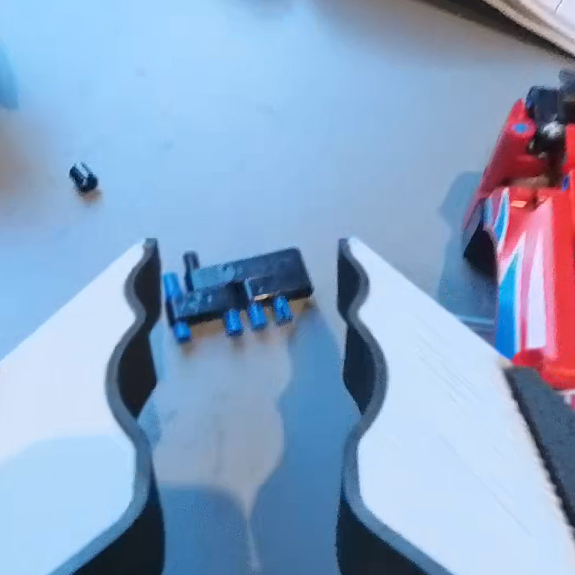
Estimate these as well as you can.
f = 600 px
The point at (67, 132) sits 23.2 cm from the camera.
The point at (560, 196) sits 15.8 cm from the camera.
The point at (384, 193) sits 22.0 cm from the camera.
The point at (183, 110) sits 23.8 cm from the camera.
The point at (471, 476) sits 7.7 cm from the camera.
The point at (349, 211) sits 21.5 cm from the camera.
